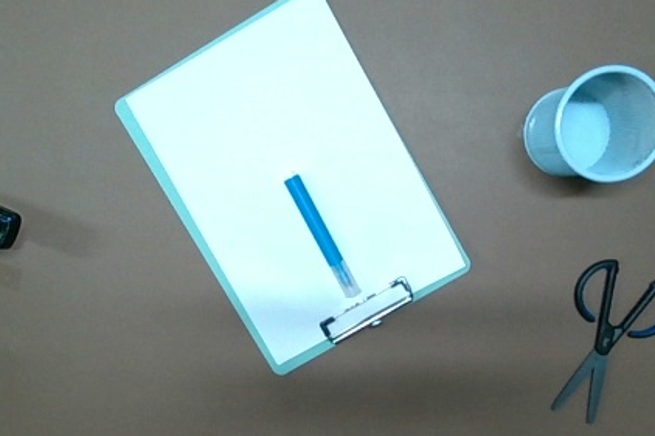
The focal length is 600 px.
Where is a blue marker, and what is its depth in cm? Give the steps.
Pixel: (295, 185)
Endpoints: (290, 177), (354, 296)
Size in pixels = √((354 − 290)² + (296 − 177)²) = 135 px
Actual size ≈ 12.9 cm
Depth = focal length × actual size ÷ size in pixels = 600 × 12.9 ÷ 135 = 57.3 cm
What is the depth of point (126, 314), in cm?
59.8
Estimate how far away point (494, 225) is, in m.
0.58
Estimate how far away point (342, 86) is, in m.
0.56
